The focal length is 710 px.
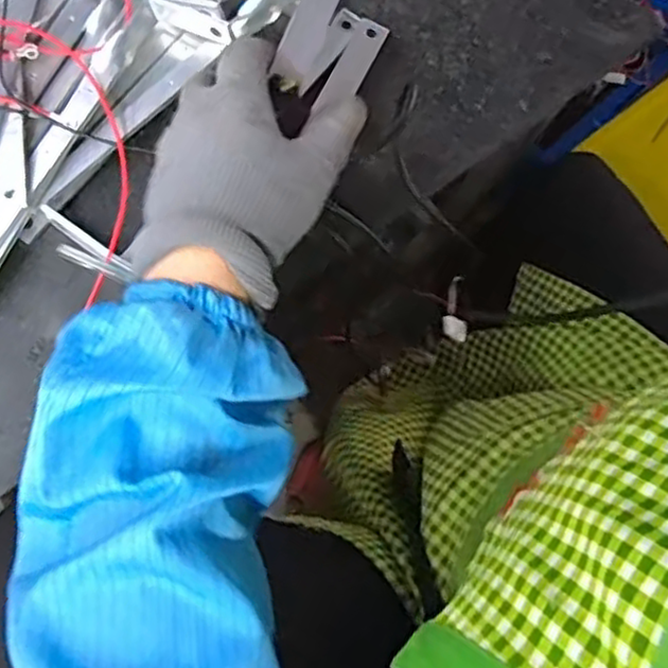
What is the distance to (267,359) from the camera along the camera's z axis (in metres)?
0.286

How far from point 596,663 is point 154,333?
169mm

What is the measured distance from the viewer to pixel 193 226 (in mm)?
277

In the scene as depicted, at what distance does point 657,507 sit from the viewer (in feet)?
0.826

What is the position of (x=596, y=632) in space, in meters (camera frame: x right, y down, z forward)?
(0.075, 0.085, 0.239)

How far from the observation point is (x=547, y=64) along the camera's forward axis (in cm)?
50.2

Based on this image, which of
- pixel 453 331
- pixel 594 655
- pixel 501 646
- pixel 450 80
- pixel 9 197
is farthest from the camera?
pixel 453 331

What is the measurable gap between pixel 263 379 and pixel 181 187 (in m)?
0.087

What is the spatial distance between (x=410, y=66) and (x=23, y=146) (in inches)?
10.57

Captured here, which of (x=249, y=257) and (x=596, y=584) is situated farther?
(x=249, y=257)

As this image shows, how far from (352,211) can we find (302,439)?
766mm

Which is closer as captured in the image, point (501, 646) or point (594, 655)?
point (594, 655)

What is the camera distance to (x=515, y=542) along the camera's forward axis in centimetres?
29.6

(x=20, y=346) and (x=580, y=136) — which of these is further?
(x=580, y=136)

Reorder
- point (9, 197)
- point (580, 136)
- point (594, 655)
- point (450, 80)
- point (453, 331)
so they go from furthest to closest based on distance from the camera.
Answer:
point (580, 136)
point (453, 331)
point (450, 80)
point (9, 197)
point (594, 655)

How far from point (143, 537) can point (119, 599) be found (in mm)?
26

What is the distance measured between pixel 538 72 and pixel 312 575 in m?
0.366

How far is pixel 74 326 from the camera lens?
10.97 inches

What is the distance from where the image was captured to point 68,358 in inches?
10.48

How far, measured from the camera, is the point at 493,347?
69.2 centimetres

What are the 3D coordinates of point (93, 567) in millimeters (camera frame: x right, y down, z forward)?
(-87, 82, 265)

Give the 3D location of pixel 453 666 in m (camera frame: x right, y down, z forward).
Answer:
(0.038, 0.108, 0.268)

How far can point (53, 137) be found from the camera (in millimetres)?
423
